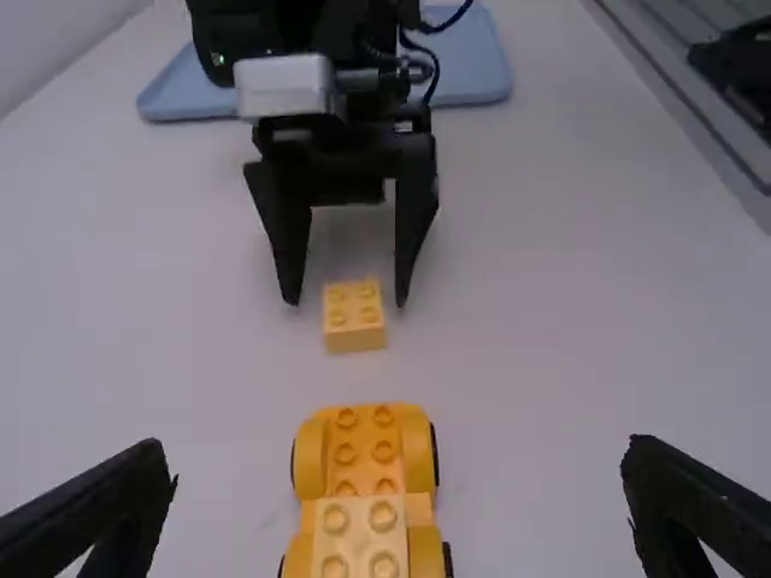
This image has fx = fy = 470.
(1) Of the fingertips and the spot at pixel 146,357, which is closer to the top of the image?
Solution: The spot at pixel 146,357.
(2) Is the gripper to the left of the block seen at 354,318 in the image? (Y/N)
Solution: N.
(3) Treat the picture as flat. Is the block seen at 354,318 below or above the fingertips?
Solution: Above.
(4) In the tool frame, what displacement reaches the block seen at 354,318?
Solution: Left by 2.2 cm, down by 4.8 cm, forward by 14.7 cm.
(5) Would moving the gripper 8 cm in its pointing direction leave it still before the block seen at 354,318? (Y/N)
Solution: Y.
